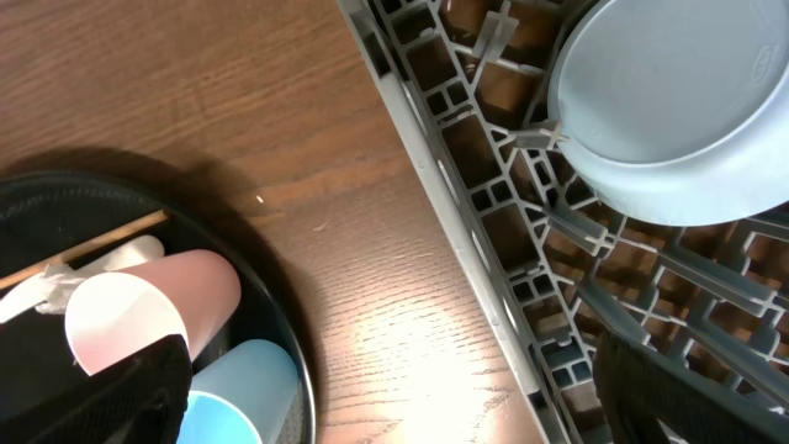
**Question:** If the photo were rotated a quarter turn counterclockwise, would the shallow black tray seen at (62, 207) end up nearer the bottom or top?
**Answer:** bottom

**Question:** Which side of the gripper, from the camera's view, would an incorrect description put the cup seen at (174, 295) on, left or right?
**Answer:** right

